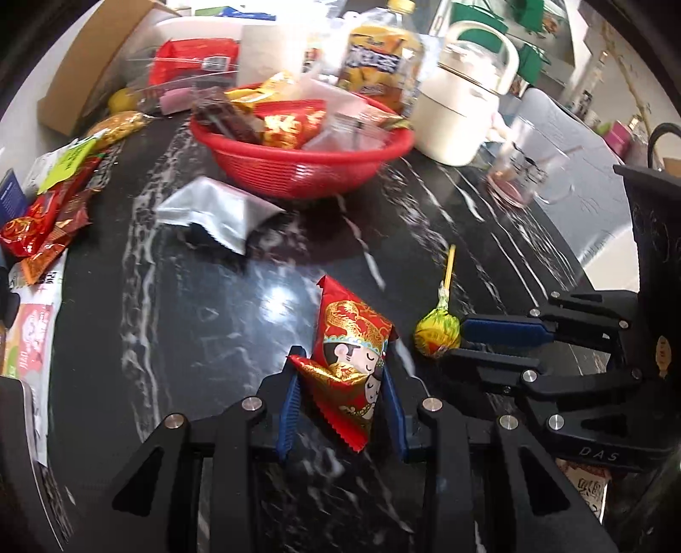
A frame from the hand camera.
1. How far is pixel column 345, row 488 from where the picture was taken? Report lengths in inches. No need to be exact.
About 4 inches.
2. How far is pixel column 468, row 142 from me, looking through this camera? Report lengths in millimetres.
About 243 millimetres.
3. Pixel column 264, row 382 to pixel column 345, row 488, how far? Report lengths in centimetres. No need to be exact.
About 7 centimetres.
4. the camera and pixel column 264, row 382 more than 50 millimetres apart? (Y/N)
Y.
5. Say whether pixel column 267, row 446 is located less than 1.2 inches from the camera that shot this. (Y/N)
N.
